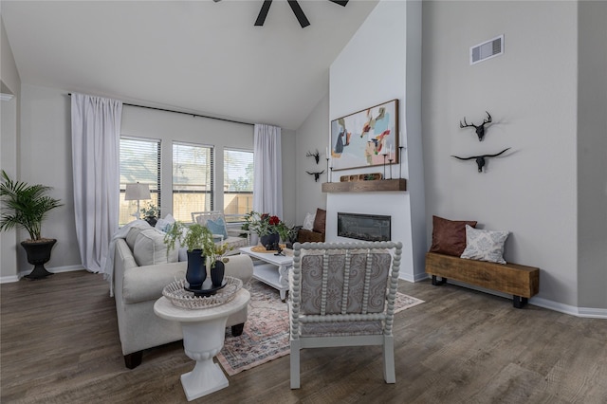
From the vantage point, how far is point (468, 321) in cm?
271

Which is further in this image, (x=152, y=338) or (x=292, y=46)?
(x=292, y=46)

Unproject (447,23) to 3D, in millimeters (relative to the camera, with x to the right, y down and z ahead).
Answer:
(1975, -2457, 3959)

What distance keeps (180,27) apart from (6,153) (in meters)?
2.83

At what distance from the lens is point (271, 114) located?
242 inches

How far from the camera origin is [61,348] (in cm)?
220

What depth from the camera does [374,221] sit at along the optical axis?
14.6 feet

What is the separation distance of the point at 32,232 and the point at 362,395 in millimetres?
4724

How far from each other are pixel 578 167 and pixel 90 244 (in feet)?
20.4

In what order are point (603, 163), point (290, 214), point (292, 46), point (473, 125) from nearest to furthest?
1. point (603, 163)
2. point (473, 125)
3. point (292, 46)
4. point (290, 214)

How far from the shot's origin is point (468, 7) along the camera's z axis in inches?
147

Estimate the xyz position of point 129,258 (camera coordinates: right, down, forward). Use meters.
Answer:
(-1.35, 0.44, 2.24)

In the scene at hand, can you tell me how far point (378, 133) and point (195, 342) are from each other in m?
3.68

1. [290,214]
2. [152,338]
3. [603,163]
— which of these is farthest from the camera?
[290,214]

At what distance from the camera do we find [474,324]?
262 centimetres

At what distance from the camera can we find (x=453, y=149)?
389 cm

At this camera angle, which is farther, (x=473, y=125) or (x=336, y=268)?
(x=473, y=125)

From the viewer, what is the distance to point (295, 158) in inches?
274

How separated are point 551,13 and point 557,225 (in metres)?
2.21

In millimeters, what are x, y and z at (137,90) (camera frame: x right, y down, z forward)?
(-2690, -1801, 4656)

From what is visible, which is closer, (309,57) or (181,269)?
(181,269)

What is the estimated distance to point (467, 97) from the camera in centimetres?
376

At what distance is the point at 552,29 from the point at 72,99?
621 cm
